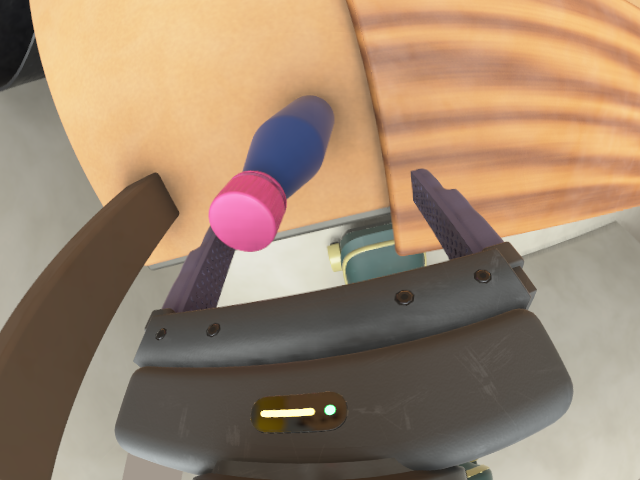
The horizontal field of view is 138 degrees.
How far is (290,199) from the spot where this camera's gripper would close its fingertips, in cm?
12.7

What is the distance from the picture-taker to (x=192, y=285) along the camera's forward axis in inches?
4.19

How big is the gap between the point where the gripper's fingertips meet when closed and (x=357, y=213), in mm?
145

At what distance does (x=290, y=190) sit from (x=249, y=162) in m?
0.02

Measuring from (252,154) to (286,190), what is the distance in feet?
0.08

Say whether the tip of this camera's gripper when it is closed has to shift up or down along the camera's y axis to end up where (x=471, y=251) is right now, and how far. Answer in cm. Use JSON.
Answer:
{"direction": "down", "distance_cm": 2.3}

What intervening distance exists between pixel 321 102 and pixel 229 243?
15.2 cm

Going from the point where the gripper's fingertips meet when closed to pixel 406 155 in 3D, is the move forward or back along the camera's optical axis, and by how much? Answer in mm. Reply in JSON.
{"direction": "forward", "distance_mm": 75}

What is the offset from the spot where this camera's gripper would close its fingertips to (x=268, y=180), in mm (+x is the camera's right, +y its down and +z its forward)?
(-18, -3, -57)

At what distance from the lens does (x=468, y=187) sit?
0.24 m

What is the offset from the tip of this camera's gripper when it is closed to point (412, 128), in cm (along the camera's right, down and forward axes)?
(8.3, -8.0, 5.9)

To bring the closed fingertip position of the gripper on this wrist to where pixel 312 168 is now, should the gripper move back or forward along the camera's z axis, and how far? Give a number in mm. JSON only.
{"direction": "back", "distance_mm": 18}

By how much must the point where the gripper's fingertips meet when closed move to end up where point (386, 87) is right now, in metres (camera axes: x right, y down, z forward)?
(0.056, -0.108, 0.039)

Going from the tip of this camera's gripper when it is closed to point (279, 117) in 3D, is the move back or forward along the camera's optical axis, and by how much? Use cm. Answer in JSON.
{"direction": "back", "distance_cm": 1.9}

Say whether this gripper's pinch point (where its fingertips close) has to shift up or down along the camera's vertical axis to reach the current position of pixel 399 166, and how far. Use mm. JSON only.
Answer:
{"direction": "up", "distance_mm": 50}

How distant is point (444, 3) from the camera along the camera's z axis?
0.14 metres

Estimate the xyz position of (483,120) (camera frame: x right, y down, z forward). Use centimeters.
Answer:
(15.2, -11.1, 19.6)

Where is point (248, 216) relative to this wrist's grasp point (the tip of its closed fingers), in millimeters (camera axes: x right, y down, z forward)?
(-23, 11, -65)

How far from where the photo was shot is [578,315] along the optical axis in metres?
0.93

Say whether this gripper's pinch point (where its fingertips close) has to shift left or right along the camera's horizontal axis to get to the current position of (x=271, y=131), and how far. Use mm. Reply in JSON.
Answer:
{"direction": "left", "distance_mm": 23}
